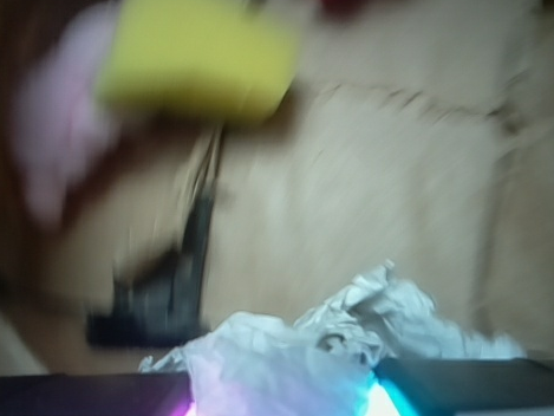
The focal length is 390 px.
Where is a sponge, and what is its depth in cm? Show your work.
Position in the image: (194, 53)
Opposite edges: (115, 32), (295, 62)
Span in the image = sqrt((295 - 115)**2 + (62 - 32)**2) = 182 px
Actual span ~ 5.3 cm
Distance = focal length * actual span / span in the image = 390 * 5.3 / 182 = 11.4 cm
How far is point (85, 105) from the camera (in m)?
0.12
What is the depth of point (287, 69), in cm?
12.0
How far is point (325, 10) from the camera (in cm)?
14.5
